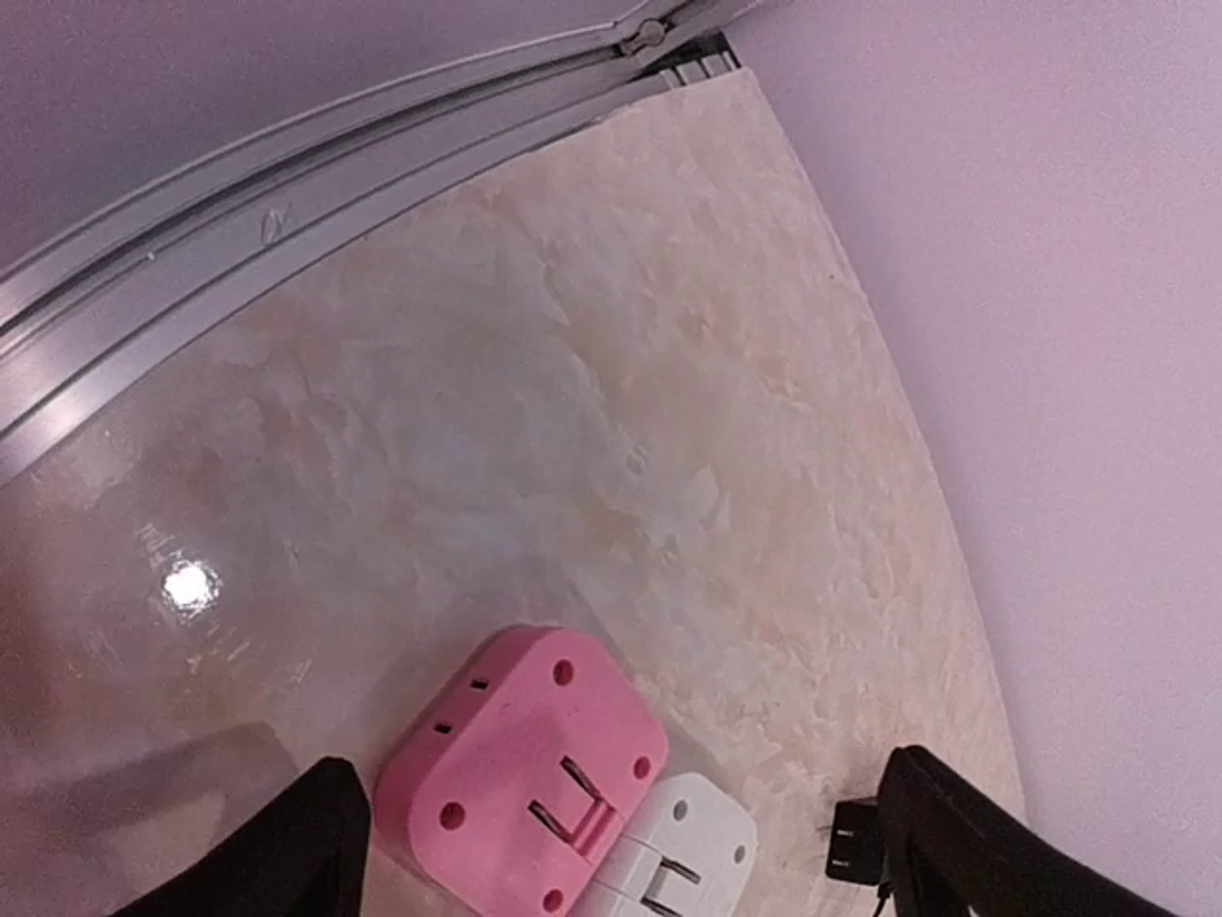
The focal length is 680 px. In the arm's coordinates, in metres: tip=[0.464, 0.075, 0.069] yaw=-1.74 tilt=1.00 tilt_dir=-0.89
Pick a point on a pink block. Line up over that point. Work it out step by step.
Pink block: at (510, 788)
Where the gripper would land: (470, 754)
Offset right in the image: about 0.010 m
Offset up in the image: about -0.009 m
Image right, in the arm's axes = (cos(yaw), sin(yaw)) = (cos(-1.74), sin(-1.74)) = (-0.168, -0.986)
Image up, in the arm's axes = (-sin(yaw), cos(yaw)) = (0.986, -0.168)
Move = offset right * image right + offset up * image up = 0.010 * (-0.168, -0.986) + (-0.009) * (0.986, -0.168) = (-0.011, -0.008) m
New position = tip + move = (0.464, 0.075) + (-0.011, -0.008) = (0.453, 0.067) m
Distance to move = sqrt((-0.011)^2 + (-0.008)^2) = 0.014 m
Already lined up (within 0.02 m)? 0.014 < 0.02, so yes
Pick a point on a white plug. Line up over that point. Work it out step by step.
White plug: at (680, 860)
Where the gripper would land: (470, 754)
Offset right in the image: about 0.064 m
Offset up in the image: about -0.041 m
Image right, in the arm's axes = (cos(yaw), sin(yaw)) = (cos(-1.74), sin(-1.74)) = (-0.168, -0.986)
Image up, in the arm's axes = (-sin(yaw), cos(yaw)) = (0.986, -0.168)
Move = offset right * image right + offset up * image up = 0.064 * (-0.168, -0.986) + (-0.041) * (0.986, -0.168) = (-0.051, -0.056) m
New position = tip + move = (0.464, 0.075) + (-0.051, -0.056) = (0.413, 0.019) m
Distance to move = sqrt((-0.051)^2 + (-0.056)^2) = 0.076 m
Already lined up (within 0.02 m)? 0.076 >= 0.02, so no
